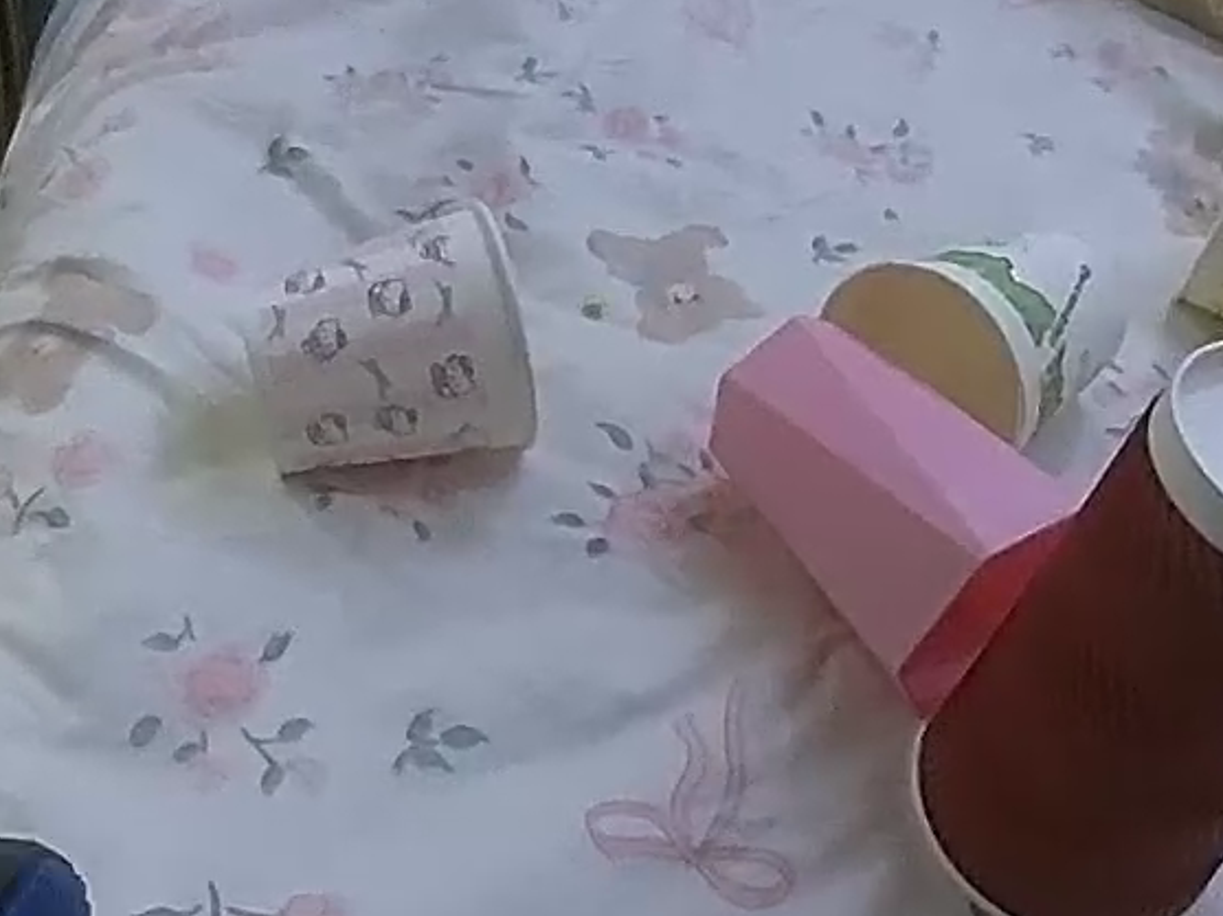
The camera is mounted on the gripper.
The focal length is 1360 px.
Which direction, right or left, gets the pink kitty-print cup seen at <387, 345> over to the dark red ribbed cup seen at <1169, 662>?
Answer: Right.
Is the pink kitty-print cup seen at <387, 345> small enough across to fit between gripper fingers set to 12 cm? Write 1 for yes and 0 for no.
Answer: 1
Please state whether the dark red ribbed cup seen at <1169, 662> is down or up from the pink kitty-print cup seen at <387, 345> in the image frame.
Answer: Down.
